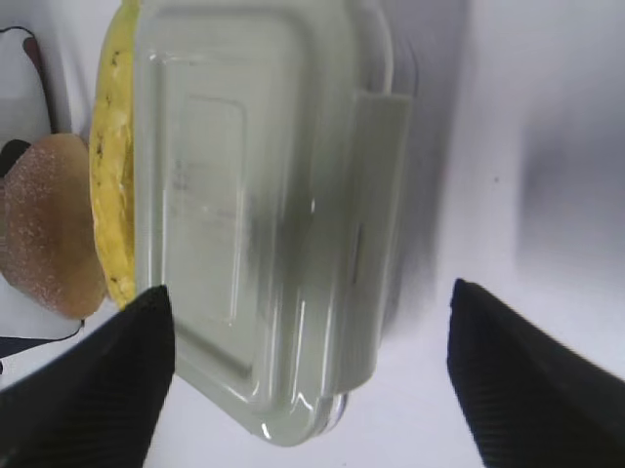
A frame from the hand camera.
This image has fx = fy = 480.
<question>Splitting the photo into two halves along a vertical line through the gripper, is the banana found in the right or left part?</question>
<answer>Left.</answer>
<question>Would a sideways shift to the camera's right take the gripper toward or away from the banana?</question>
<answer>Away from.</answer>
